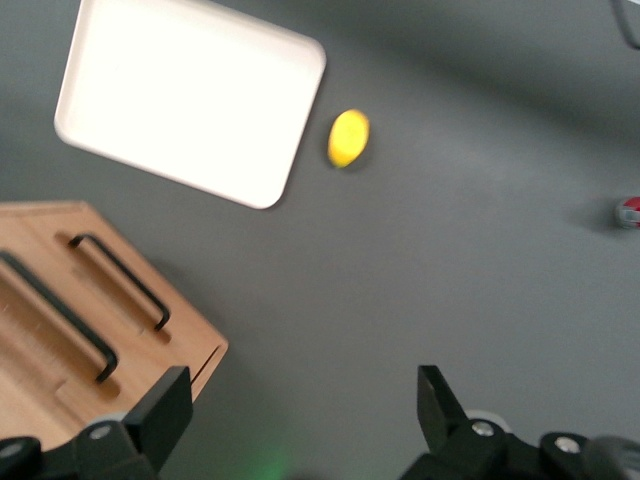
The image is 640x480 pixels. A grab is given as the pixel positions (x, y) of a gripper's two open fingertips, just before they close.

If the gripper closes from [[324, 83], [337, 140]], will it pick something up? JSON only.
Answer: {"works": false, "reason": "finger_hits_object"}

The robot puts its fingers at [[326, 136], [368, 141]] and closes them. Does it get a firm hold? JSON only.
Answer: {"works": true}

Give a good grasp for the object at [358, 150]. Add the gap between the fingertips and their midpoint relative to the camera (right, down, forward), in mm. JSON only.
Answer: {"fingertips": [[323, 140], [370, 140]], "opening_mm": 74, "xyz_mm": [35, -156, 604]}

